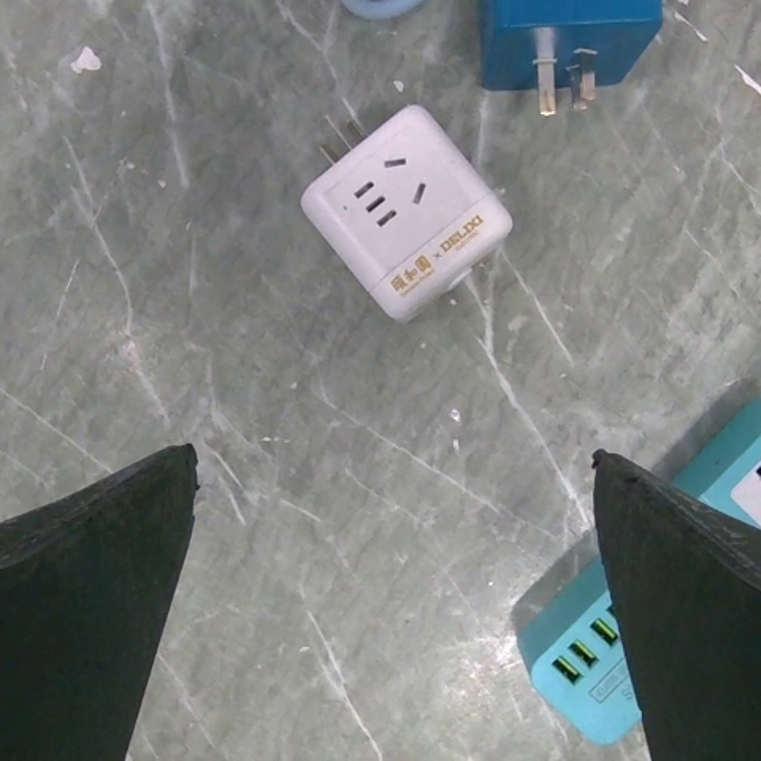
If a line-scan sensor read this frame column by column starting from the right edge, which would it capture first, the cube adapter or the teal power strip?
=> The teal power strip
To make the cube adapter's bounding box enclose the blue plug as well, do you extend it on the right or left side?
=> Right
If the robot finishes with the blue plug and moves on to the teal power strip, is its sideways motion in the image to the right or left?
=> Right
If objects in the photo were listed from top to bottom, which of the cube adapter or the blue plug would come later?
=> The cube adapter
